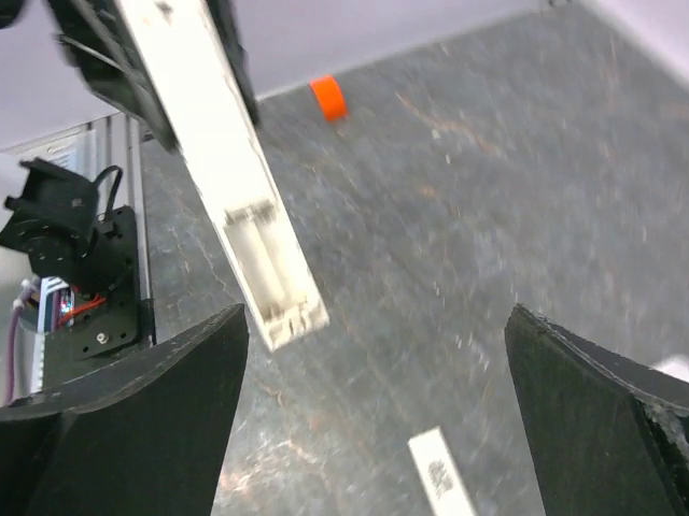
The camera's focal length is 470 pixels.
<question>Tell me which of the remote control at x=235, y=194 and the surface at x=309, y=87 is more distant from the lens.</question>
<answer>The surface at x=309, y=87</answer>
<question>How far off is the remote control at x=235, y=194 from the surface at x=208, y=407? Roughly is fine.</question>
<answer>Roughly 10 cm</answer>
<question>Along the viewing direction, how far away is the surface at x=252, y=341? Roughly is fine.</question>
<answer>Roughly 48 cm</answer>
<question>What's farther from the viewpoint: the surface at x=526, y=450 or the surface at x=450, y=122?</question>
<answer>The surface at x=450, y=122</answer>
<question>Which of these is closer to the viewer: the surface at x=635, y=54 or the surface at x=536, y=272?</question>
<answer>The surface at x=536, y=272</answer>
